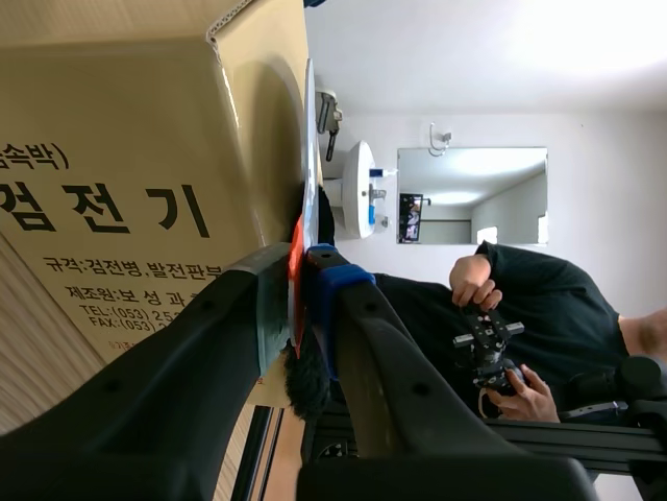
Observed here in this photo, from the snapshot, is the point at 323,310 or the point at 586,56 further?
the point at 586,56

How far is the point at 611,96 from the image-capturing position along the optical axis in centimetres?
193.5

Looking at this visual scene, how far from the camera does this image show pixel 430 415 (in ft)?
0.201

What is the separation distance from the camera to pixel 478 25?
1.491m

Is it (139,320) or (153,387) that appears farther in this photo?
(139,320)

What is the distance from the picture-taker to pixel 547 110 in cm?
212.3

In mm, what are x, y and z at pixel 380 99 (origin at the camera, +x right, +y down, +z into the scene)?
(217, -786, 2159)

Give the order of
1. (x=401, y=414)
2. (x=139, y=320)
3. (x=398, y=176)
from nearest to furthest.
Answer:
(x=401, y=414) < (x=139, y=320) < (x=398, y=176)

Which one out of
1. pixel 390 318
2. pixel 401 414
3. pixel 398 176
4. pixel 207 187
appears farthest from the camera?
pixel 398 176

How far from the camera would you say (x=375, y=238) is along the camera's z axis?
2472 mm

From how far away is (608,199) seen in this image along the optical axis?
213.7 centimetres

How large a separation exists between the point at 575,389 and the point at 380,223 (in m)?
1.663

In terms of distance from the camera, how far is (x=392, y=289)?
0.974 metres

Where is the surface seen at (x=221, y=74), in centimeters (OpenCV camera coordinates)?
(-2.8, -4.1, 9.6)

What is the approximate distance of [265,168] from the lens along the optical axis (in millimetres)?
129

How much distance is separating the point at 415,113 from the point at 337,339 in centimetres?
237.6

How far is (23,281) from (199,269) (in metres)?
0.080

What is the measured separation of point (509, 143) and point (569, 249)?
660mm

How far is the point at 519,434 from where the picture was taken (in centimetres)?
70.7

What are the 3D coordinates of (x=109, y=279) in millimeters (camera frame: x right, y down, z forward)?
(-86, 12, 151)

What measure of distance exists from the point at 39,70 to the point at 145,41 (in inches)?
1.14

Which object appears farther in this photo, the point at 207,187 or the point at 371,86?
the point at 371,86

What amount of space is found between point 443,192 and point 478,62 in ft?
3.164
